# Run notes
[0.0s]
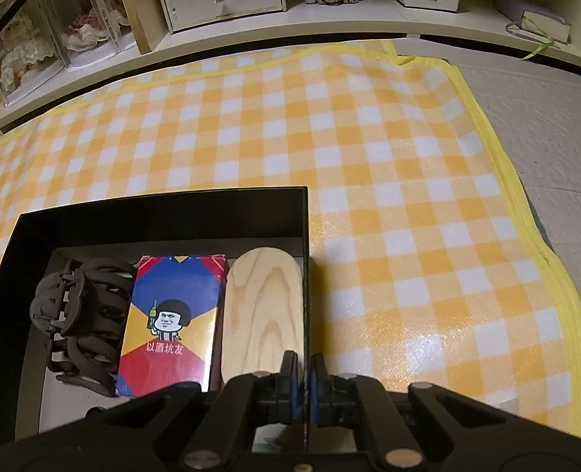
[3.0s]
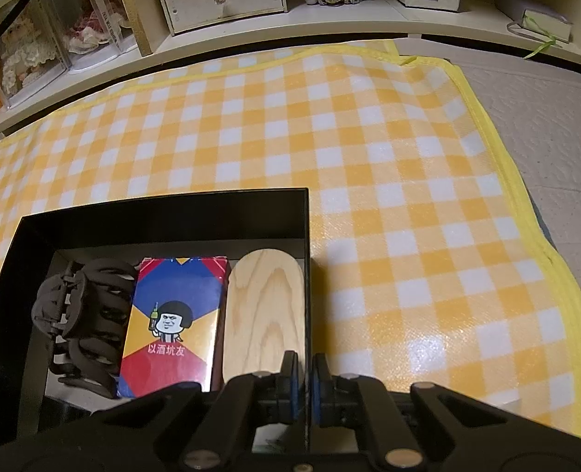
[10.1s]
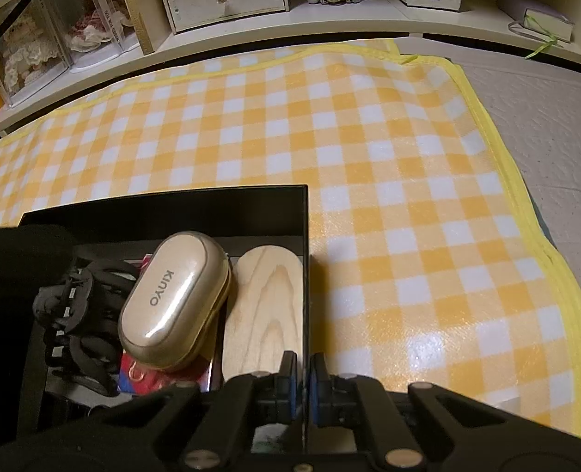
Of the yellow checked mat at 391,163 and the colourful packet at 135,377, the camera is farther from the yellow checked mat.
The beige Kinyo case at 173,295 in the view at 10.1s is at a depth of 0.155 metres.
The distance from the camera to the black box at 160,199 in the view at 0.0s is 0.180 metres.
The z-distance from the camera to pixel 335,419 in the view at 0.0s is 0.090 metres.
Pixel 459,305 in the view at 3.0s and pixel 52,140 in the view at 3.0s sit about 0.421 metres from each other.
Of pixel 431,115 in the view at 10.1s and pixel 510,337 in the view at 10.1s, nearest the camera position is pixel 510,337 in the view at 10.1s.
